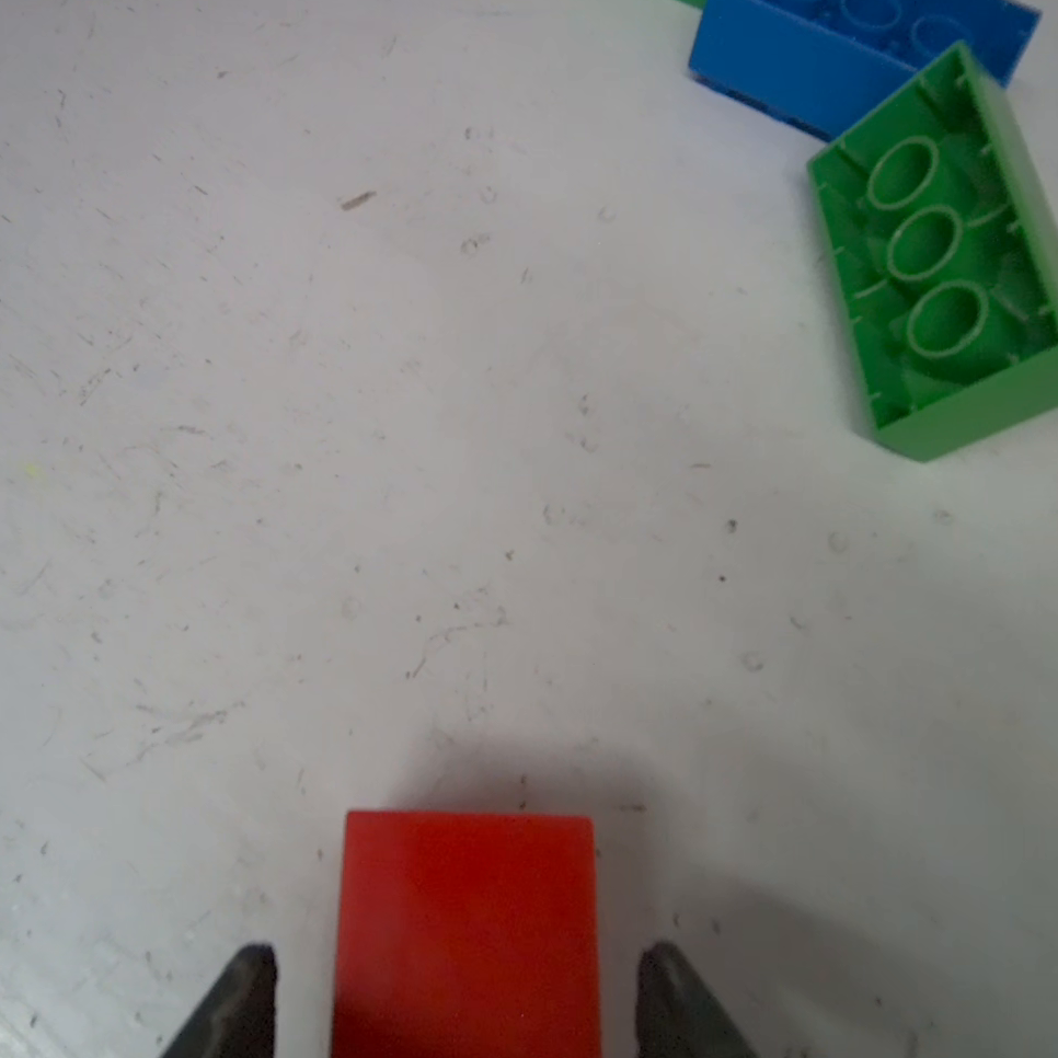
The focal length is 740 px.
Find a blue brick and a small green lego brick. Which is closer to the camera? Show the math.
Blue brick: at (830, 15), depth ≈ 16.2 cm
Small green lego brick: at (955, 276), depth ≈ 13.4 cm
Compare the depths: 13.4 < 16.2
Closer: small green lego brick
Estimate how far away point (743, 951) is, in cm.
11.7
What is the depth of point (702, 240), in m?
0.17
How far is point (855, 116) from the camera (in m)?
0.17
